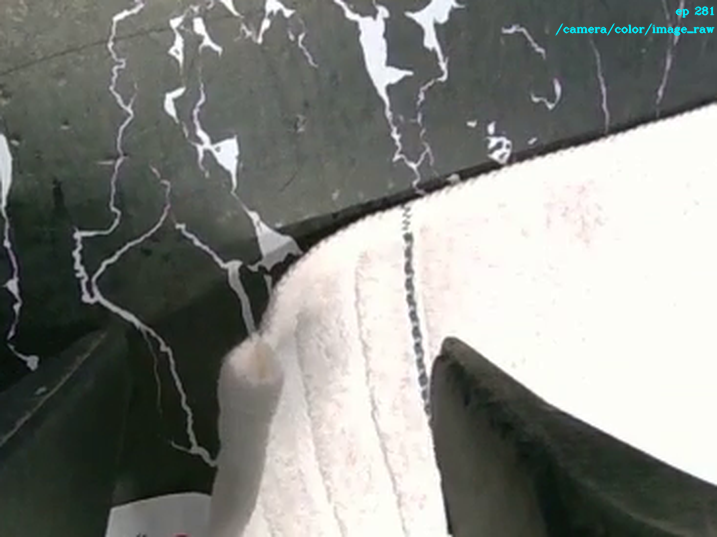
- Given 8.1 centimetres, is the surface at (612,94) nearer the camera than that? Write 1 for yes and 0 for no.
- 0
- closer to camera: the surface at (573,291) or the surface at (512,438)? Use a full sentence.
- Out of the surface at (573,291) and the surface at (512,438), closest to the camera is the surface at (512,438).
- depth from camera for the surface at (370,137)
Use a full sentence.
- Along the camera's viewing axis, the surface at (370,137) is 16.6 centimetres out.
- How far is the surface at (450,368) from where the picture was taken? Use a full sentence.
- From the look of it, the surface at (450,368) is 13.1 centimetres from the camera.
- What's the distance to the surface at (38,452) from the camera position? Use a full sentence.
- The image puts the surface at (38,452) at a depth of 9.6 centimetres.
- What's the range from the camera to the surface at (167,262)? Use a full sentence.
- The z-distance from the camera to the surface at (167,262) is 14.9 centimetres.
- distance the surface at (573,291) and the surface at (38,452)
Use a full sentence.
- Going straight from the surface at (573,291) to the surface at (38,452) covers 14.1 centimetres.
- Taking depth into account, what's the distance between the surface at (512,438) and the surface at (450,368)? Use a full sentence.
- The actual distance between the surface at (512,438) and the surface at (450,368) is close to 3.3 centimetres.
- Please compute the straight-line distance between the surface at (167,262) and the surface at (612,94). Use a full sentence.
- Measured point to point, the surface at (167,262) and the surface at (612,94) are 11.1 centimetres apart.
